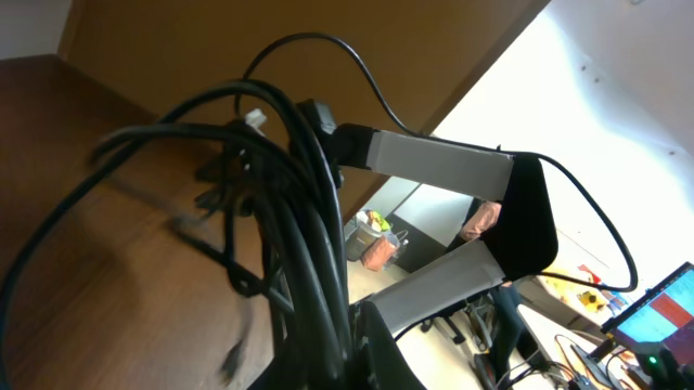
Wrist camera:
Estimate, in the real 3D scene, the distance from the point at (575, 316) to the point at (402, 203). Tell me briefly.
Roughly 1.59 m in a straight line.
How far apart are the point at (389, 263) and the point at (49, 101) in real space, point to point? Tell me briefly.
Roughly 2.61 m in a straight line.
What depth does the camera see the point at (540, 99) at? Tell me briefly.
2.42 m from the camera.
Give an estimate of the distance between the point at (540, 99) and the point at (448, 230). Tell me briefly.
1.18 m or so.
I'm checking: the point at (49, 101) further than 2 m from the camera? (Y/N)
N
